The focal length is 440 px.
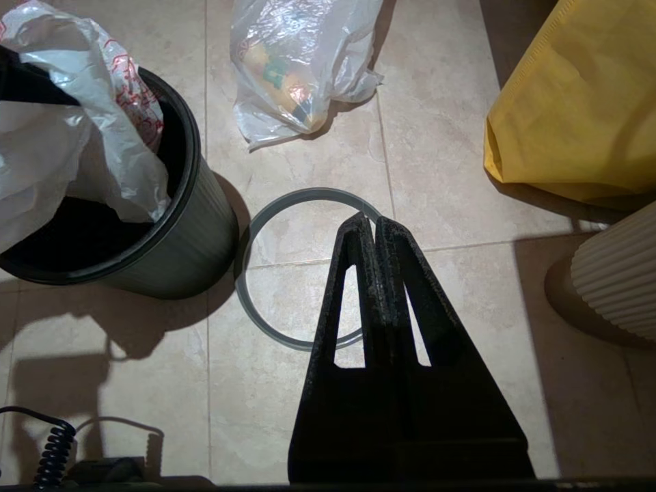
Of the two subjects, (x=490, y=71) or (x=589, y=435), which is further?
(x=490, y=71)

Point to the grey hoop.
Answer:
(257,301)

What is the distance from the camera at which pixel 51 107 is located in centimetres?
35.0

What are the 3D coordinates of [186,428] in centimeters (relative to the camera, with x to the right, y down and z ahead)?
(-20.0, 26.0, 63.0)

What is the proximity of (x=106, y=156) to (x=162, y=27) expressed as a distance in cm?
52.7

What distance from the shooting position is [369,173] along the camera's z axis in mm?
715

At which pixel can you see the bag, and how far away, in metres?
[5, 171], 0.324 metres

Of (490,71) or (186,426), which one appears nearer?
(186,426)

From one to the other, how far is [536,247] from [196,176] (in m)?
0.503

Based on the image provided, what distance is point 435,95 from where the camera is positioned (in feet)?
2.436

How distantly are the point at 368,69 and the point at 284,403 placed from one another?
56.4 cm

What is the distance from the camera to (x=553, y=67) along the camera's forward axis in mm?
517

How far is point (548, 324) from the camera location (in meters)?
0.629

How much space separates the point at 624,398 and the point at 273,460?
49.5 cm

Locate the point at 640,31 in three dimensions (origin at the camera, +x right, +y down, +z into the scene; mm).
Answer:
(302, -207, 412)

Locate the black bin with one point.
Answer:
(175, 253)

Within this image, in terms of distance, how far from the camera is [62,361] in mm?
671

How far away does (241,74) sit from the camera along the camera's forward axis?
721 mm

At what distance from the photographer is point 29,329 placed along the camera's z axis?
689 mm
